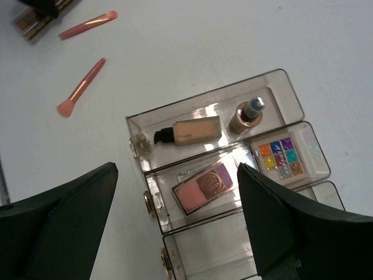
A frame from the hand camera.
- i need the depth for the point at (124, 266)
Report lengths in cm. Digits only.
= 33.6
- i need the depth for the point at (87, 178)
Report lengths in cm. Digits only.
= 11.2
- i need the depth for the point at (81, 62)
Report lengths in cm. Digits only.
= 38.9
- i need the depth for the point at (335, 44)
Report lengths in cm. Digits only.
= 37.3
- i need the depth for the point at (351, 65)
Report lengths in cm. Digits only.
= 36.6
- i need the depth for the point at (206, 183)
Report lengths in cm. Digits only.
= 32.8
